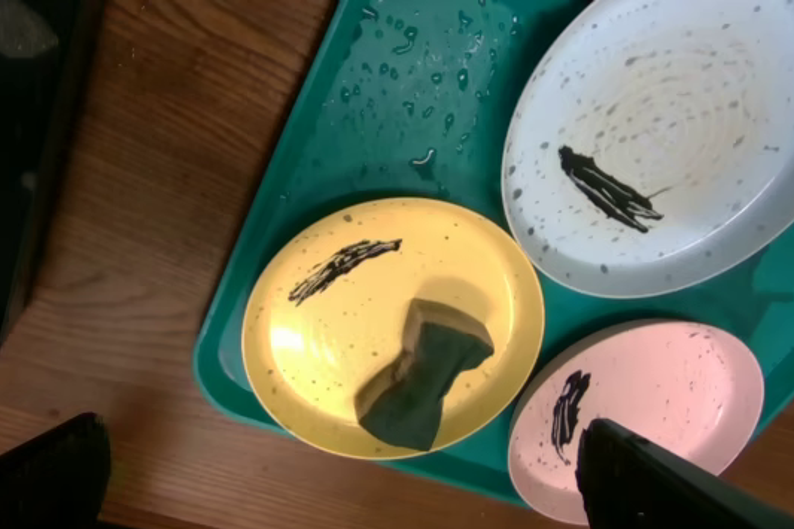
Q: how far ahead along the gripper direction is the yellow-green plate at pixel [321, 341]
Options: 18.7 centimetres | 34.4 centimetres
A: 18.7 centimetres
Q: how far ahead along the gripper direction is the wet foamy sponge
Options: 73.9 centimetres | 16.5 centimetres | 35.0 centimetres | 156.2 centimetres
A: 16.5 centimetres
Q: is the yellow-green plate left of the jaws
Options: No | Yes
A: Yes
Q: gripper to the wet foamy sponge: go left or go right?
Options: right | left
A: right
